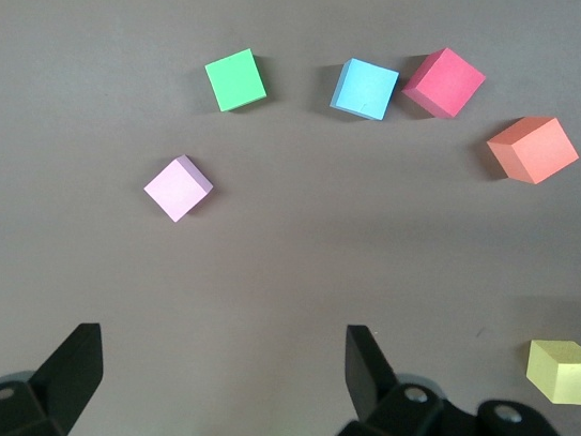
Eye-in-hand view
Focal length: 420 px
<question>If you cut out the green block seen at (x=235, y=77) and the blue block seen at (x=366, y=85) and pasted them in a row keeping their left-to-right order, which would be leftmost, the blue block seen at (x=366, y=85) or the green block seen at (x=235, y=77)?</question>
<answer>the green block</answer>
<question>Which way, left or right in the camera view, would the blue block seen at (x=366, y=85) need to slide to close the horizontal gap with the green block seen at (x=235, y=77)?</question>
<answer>left</answer>
